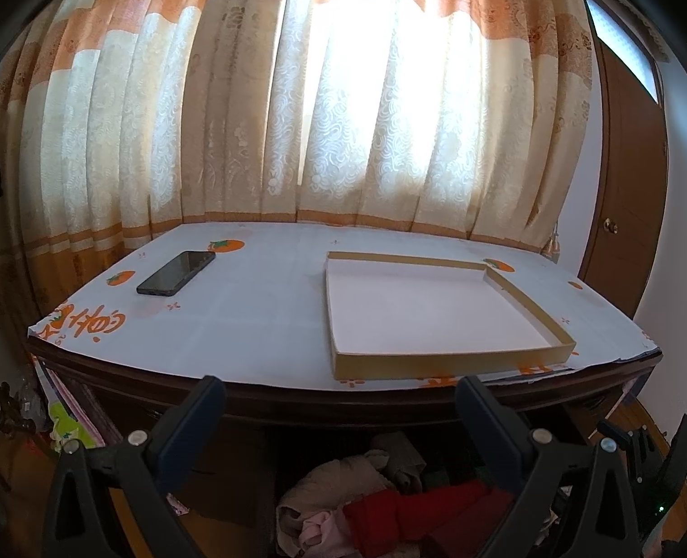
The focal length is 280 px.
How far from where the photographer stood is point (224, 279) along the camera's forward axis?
1.185ft

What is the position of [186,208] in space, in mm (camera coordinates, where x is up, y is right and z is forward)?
(196, -416, 636)

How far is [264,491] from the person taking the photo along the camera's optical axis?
183 millimetres

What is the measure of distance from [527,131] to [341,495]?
2.836 feet

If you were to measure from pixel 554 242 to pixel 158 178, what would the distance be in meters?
1.21

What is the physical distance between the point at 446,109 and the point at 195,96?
60.7 cm

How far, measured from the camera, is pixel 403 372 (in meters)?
0.21

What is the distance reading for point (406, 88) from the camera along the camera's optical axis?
0.53 m

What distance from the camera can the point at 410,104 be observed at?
1.796 feet

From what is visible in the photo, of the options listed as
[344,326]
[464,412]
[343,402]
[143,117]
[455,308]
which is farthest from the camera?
[143,117]

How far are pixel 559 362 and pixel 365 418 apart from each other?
233mm

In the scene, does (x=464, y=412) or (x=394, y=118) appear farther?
(x=394, y=118)

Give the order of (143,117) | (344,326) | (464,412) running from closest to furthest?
(464,412) < (344,326) < (143,117)

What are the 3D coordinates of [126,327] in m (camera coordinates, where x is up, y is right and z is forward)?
(-0.049, -0.239, 0.233)

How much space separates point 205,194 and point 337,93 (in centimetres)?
40.7

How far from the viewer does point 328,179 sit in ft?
2.09

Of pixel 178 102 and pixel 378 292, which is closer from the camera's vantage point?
pixel 378 292

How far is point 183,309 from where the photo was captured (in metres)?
0.28

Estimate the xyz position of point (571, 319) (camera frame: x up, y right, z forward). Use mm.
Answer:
(-58, 384, 343)

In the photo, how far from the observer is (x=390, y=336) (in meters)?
0.28

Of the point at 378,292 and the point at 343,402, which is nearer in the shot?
the point at 343,402

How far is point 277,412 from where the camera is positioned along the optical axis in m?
0.20

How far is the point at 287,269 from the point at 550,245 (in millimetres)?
851
